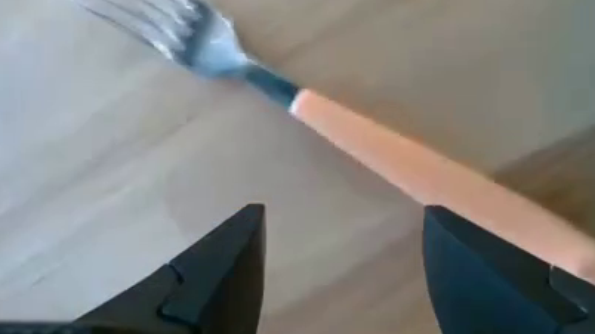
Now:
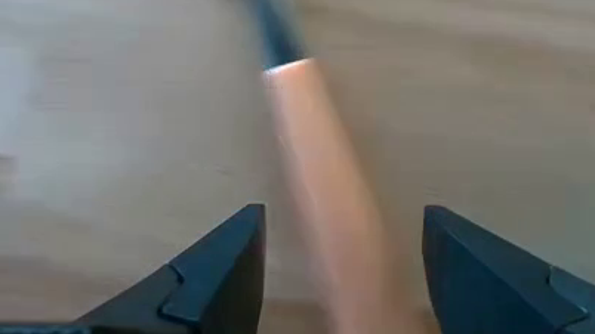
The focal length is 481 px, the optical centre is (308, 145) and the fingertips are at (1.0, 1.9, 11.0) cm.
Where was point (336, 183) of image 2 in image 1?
[383, 144]
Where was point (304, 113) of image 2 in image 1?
[330, 118]
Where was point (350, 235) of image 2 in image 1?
[425, 169]
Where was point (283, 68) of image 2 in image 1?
[297, 103]
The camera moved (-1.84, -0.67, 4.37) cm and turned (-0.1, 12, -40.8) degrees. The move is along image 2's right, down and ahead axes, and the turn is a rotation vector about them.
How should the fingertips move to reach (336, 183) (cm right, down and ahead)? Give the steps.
In image 1: (383, 144)
Lens distortion: small
Without the rotation = (383, 144) rotated by (0.1, -12, 40.8) degrees = (273, 158)
Disparity in x = 273 − 336 = -63 px
Pixels from centre = 273 − 308 = -35 px
Depth = (focal length × move right − pixels from centre × move ahead) ÷ disparity = (481 × (-1.84) − (-35) × 4.37) ÷ (-63) = (-885.04 − (-152.95)) ÷ (-63) = -732.09 ÷ (-63) = 11.6 cm
Right of the camera = (x − centre x) × depth ÷ focal length = (336 − 308) × 11.6 ÷ 481 = 0.7 cm
Down from the camera = (y − centre y) × depth ÷ focal length = (183 − 145) × 11.6 ÷ 481 = 0.9 cm
Offset = (right, down, depth) − fingertips = (0.7, 0.9, 11.6) − (1.0, 1.9, 11.0) = (-0.3, -1.0, 0.6) cm
Between the fingers? maybe
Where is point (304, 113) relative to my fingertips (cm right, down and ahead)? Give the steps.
In image 1: (330, 118)
Lens distortion: small
Without the rotation = (330, 118) rotated by (0.1, -12, 40.8) degrees = (250, 103)
Disparity in x = 250 − 304 = -54 px
Pixels from centre = 250 − 308 = -58 px
Depth = (focal length × move right − pixels from centre × move ahead) ÷ disparity = (481 × (-1.84) − (-58) × 4.37) ÷ (-54) = (-885.04 − (-253.46)) ÷ (-54) = -631.58 ÷ (-54) = 11.7 cm
Right of the camera = (x − centre x) × depth ÷ focal length = (304 − 308) × 11.7 ÷ 481 = -0.1 cm
Down from the camera = (y − centre y) × depth ÷ focal length = (113 − 145) × 11.7 ÷ 481 = -0.8 cm
Offset = (right, down, depth) − fingertips = (-0.1, -0.8, 11.7) − (1.0, 1.9, 11.0) = (-1.1, -2.7, 0.7) cm
Between the fingers? no
